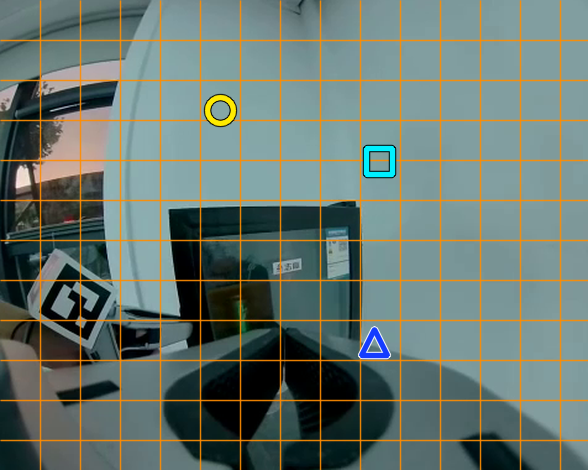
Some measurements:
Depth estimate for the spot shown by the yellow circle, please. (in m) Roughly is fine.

0.72

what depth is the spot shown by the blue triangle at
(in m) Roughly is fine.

0.78

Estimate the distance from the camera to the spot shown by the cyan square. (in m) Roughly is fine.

0.73

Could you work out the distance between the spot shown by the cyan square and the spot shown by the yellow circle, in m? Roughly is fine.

0.73

